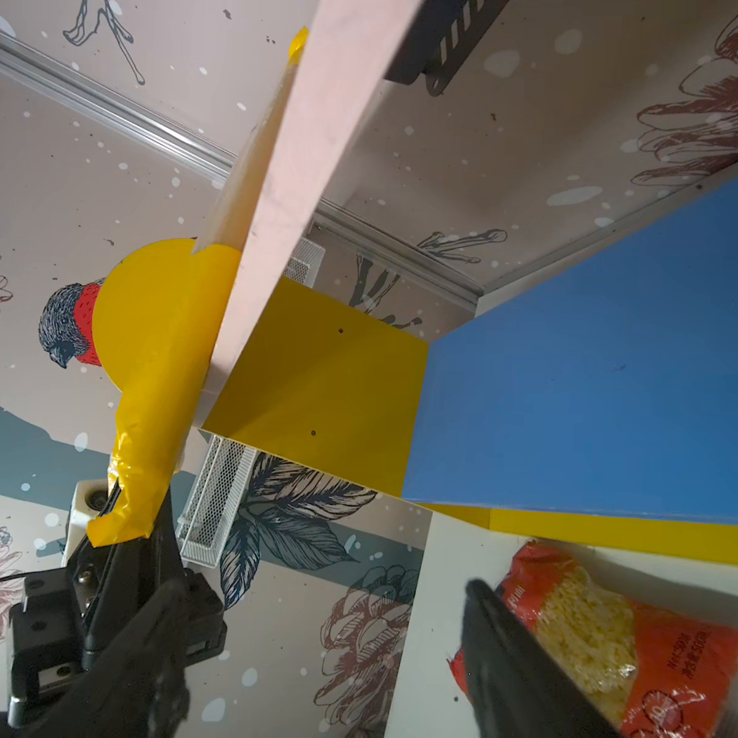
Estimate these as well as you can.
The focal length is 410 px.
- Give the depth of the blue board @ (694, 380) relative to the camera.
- 0.247 m
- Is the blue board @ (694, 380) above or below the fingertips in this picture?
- above
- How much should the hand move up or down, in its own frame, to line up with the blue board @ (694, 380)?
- 0.030 m down
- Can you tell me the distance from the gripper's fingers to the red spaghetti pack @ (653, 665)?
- 0.332 m
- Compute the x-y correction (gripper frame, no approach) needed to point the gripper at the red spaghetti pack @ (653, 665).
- 0.228 m right, 0.216 m down
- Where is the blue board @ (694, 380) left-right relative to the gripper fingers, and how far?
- 0.219 m right
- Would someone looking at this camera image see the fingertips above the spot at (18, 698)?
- yes
